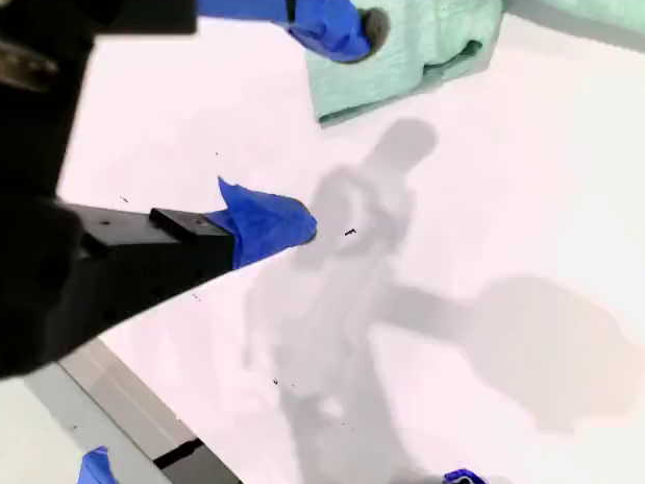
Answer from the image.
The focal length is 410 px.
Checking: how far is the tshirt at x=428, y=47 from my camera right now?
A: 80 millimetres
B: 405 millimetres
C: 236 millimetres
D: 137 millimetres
D: 137 millimetres
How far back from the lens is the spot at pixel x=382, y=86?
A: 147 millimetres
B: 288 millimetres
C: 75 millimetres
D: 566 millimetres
A: 147 millimetres
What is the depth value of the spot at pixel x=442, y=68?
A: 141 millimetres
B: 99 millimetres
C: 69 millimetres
A: 141 millimetres
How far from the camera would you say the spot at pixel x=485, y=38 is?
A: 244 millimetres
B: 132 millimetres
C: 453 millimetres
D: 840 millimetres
B: 132 millimetres
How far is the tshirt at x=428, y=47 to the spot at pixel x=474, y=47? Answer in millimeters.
15 millimetres
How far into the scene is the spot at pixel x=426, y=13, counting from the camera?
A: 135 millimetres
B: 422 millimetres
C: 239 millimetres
A: 135 millimetres
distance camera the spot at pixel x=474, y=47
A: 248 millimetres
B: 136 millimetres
B: 136 millimetres
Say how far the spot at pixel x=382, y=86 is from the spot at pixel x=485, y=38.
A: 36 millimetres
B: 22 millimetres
A: 36 millimetres
